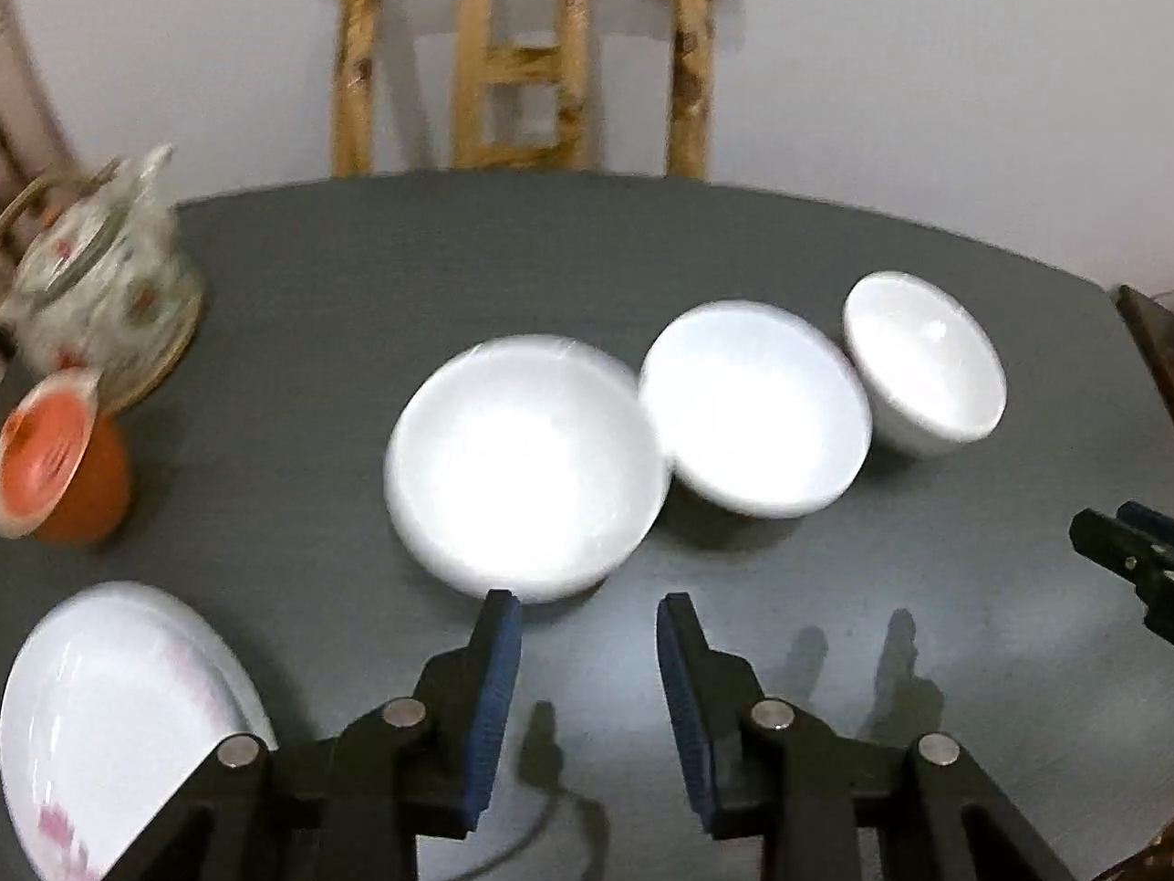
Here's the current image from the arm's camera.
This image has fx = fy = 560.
> To tow the floral teapot toward the nearer side edge of the picture, do you pull it right? Format: JSON
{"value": "no"}
> On a centred gripper, which side is a bumper pad against the floral teapot least needed, right or left? Format: JSON
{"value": "right"}
